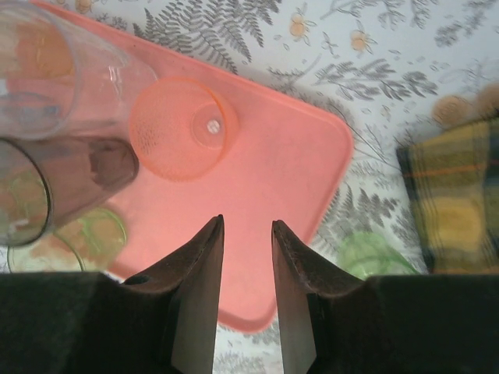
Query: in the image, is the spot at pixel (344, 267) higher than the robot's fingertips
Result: no
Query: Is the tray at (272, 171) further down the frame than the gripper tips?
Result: no
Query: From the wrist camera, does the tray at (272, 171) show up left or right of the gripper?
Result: right
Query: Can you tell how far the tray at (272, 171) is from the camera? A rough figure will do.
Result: 320mm
